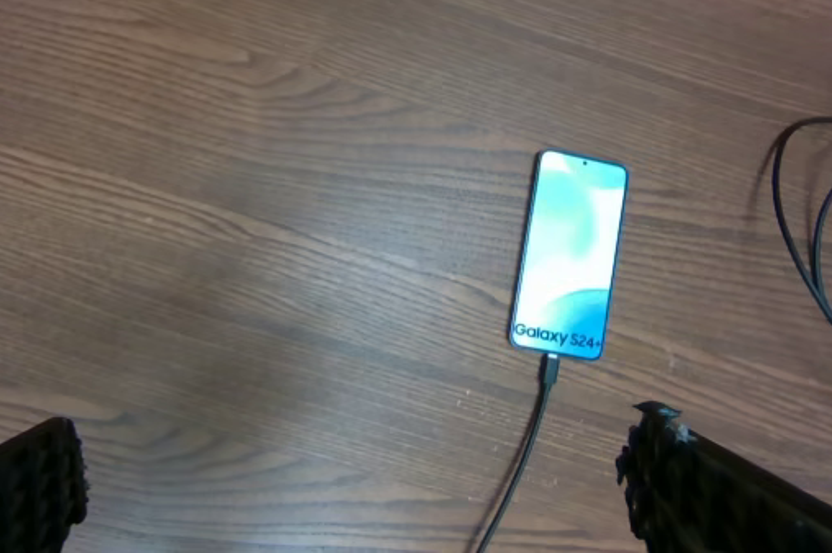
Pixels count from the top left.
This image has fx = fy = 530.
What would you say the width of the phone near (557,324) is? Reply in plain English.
Around 75 millimetres across.
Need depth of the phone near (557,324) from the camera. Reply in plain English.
Roughly 409 millimetres.
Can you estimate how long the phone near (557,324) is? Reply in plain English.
Probably 154 millimetres.
